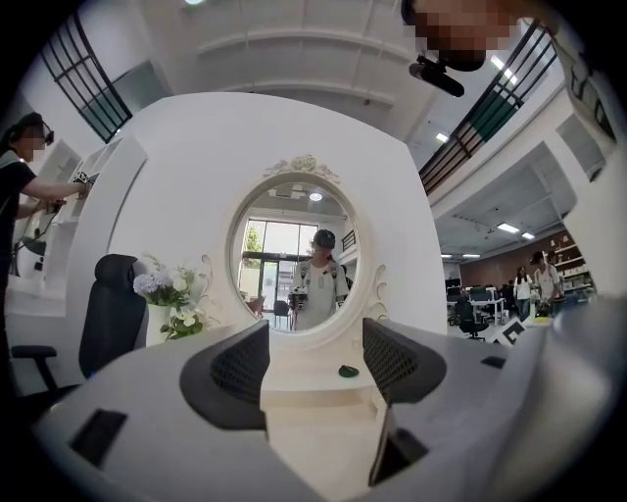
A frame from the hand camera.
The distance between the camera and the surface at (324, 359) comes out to 392 mm.
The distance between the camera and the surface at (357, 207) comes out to 537 mm.
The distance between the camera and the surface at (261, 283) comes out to 462 mm.
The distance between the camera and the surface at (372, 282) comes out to 467 mm.
